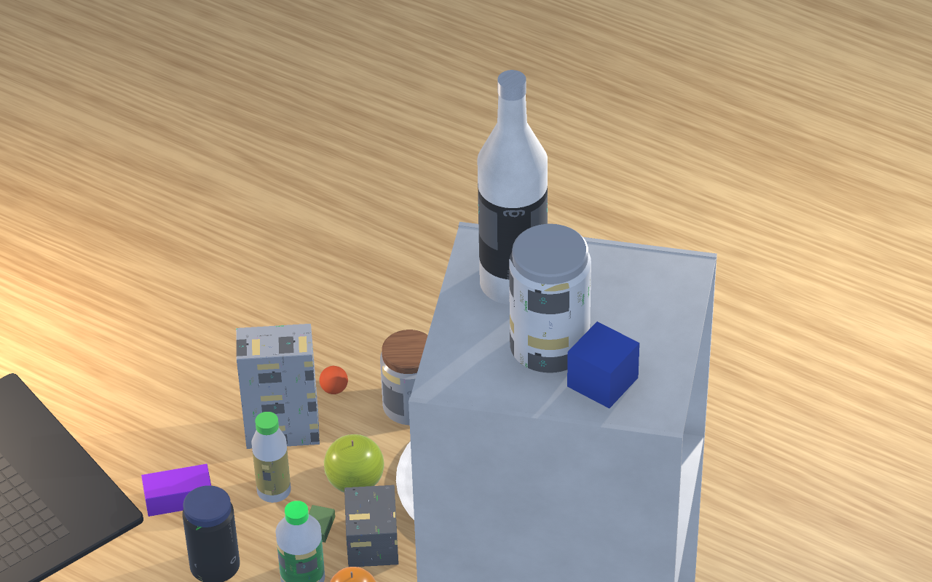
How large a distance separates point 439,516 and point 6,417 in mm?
913

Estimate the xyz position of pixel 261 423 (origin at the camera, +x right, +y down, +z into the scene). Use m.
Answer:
(-0.268, 0.174, 3.589)

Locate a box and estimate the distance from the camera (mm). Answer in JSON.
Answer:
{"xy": [172, 487], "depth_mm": 3650}

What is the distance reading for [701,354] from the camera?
322.9cm

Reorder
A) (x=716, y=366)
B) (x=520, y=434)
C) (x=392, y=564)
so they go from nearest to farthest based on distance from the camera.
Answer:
(x=520, y=434)
(x=392, y=564)
(x=716, y=366)

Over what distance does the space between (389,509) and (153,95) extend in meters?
0.98

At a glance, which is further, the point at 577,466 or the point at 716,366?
the point at 716,366

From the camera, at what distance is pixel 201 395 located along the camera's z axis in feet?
12.52

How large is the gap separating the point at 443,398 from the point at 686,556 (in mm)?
651

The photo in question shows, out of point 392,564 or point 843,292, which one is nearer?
point 392,564

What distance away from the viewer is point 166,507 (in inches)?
143.99

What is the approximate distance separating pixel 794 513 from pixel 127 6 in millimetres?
1455

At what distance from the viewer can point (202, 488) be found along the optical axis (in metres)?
3.52

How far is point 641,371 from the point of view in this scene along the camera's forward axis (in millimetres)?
2991

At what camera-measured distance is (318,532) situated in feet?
11.52

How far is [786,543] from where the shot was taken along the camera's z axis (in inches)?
142.20

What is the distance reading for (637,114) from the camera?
4.21 meters

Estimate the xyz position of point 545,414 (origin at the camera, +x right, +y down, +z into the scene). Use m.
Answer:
(0.085, 0.133, 2.950)
